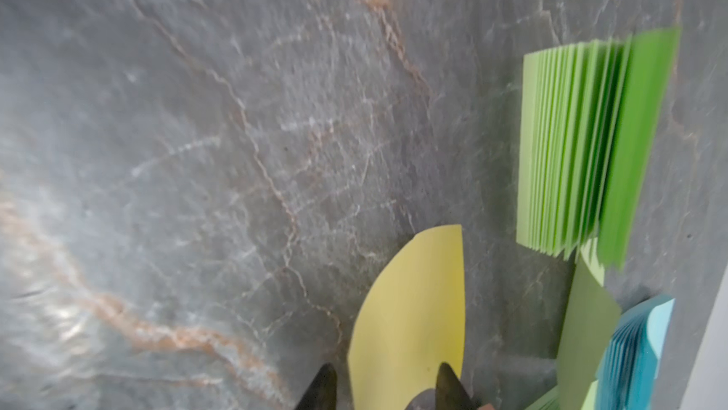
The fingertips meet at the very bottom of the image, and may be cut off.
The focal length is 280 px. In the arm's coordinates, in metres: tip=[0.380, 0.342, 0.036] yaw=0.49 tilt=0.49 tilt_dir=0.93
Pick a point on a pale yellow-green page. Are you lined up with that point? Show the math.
Pale yellow-green page: pixel (409, 326)
Going straight down, the gripper lands at: (364, 347)
Gap right in the image ≈ 0.019 m
Gap up in the image ≈ 0.004 m
Image right, in the arm's axes = (cos(yaw), sin(yaw)) = (cos(0.49), sin(0.49)) = (0.882, 0.471)
Image up, in the arm's axes = (-sin(yaw), cos(yaw)) = (-0.471, 0.882)
Move = gap right * image right + gap up * image up = 0.019 * (0.882, 0.471) + 0.004 * (-0.471, 0.882) = (0.015, 0.012) m
New position = tip + move = (0.380, 0.342) + (0.015, 0.012) = (0.395, 0.354) m
Length of the move = sqrt(0.015^2 + 0.012^2) = 0.019 m
Lined up (within 0.02 m)? 0.019 < 0.02, so yes
